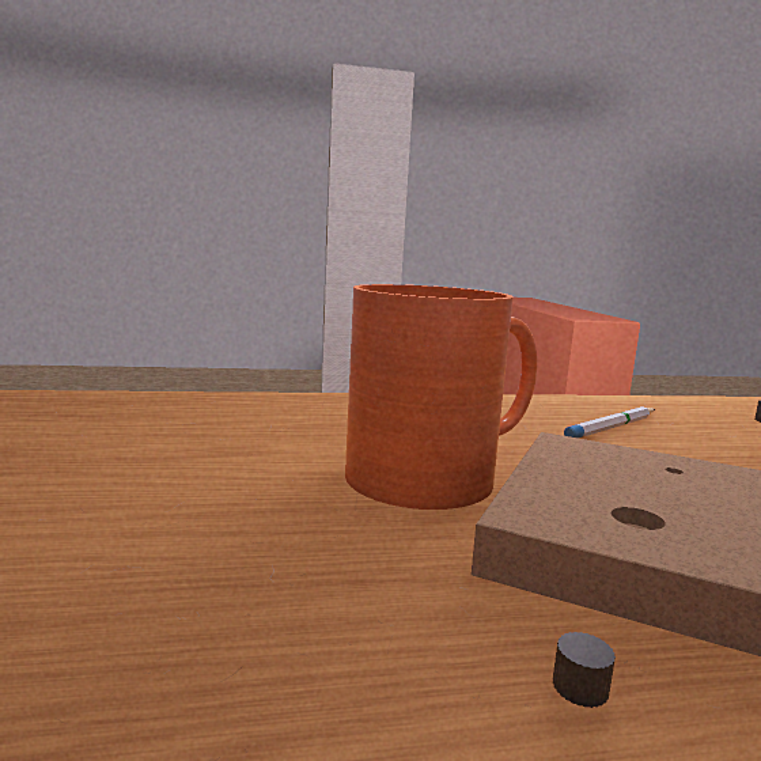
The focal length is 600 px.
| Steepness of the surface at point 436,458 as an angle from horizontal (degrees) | 90 degrees |
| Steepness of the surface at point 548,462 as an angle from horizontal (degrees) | 0 degrees |
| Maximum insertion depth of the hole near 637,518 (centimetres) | 0.8 centimeters |
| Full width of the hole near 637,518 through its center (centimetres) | 2.3 centimeters |
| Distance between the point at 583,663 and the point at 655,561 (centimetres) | 6.4 centimeters |
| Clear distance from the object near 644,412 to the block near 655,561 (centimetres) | 7.0 centimeters |
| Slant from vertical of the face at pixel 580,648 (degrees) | 90 degrees |
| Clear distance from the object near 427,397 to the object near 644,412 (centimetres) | 8.0 centimeters |
